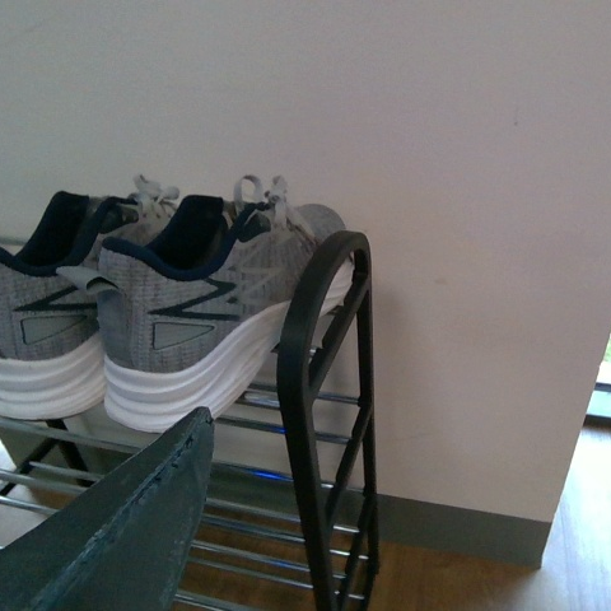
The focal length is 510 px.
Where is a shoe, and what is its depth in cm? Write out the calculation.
Pixel: (38, 343)
Opposite edges: (1, 415), (85, 196)
Size in the image = √((85 − 1)² + (415 − 196)²) = 235 px
Physical size ≈ 14.6 cm
Depth = focal length × physical size / size in the image = 510 × 14.6 / 235 = 31.7 cm
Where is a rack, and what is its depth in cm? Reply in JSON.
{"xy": [284, 556], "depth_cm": 76.1}
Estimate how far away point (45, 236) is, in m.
0.31
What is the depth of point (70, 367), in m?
0.30
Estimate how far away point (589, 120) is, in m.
0.41
